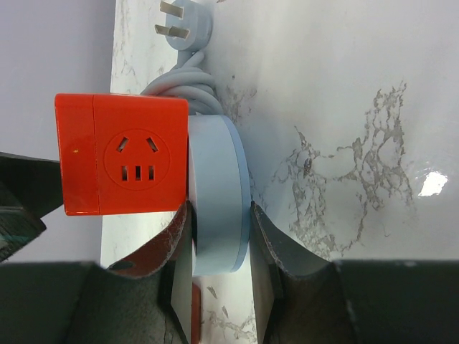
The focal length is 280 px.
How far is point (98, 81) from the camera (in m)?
0.483
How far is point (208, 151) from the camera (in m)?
0.140
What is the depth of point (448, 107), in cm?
10.1
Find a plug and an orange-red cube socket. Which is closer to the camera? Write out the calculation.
Plug: pixel (187, 30), depth ≈ 21.4 cm
Orange-red cube socket: pixel (123, 143), depth ≈ 13.3 cm
Depths: 13.3 < 21.4
Closer to the camera: orange-red cube socket
